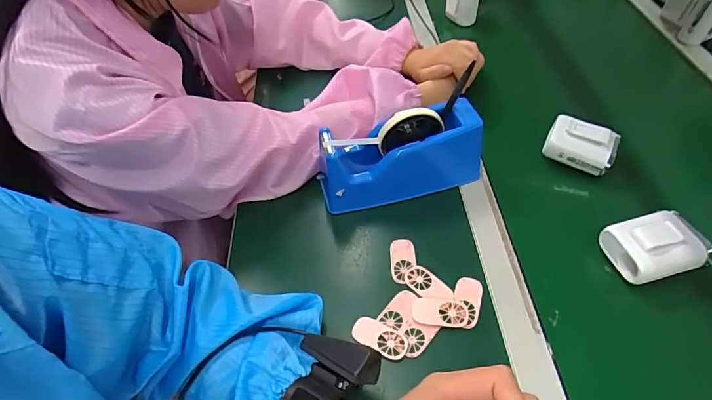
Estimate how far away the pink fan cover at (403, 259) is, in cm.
49.0
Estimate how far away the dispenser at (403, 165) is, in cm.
53.3
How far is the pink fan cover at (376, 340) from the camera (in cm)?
43.1
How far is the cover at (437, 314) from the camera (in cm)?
44.2
